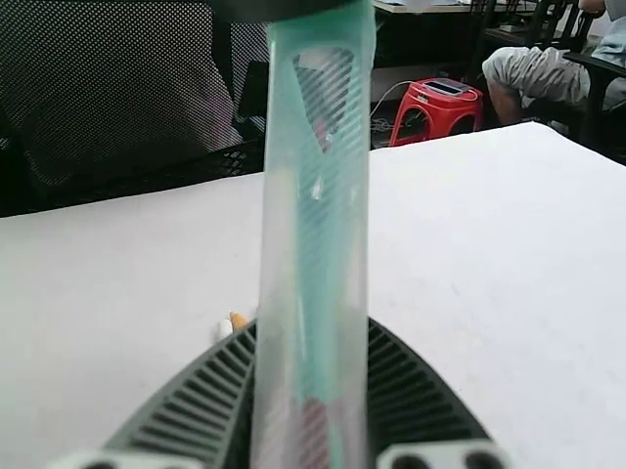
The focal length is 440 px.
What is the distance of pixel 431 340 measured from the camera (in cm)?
36.1

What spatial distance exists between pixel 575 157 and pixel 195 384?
2.393 ft

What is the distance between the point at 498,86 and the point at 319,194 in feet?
5.56

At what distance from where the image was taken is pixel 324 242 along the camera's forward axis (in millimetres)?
137

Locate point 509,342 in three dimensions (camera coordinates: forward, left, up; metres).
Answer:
(0.364, -0.160, -0.089)

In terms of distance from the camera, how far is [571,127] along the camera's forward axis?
4.845 ft

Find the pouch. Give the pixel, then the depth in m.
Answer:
(313, 245), 0.137 m

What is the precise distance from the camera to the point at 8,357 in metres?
0.32

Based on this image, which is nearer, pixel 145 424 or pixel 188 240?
pixel 145 424

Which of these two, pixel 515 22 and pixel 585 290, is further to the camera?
pixel 515 22

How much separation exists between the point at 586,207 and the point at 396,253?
280 mm

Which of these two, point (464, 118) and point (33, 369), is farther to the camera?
point (464, 118)

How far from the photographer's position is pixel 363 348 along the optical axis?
0.443 ft

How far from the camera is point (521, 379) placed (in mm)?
333

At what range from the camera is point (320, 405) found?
129 millimetres

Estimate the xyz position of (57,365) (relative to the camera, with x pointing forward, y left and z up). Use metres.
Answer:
(0.320, 0.185, -0.095)

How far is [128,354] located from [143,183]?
0.38 m

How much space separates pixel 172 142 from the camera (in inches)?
24.93
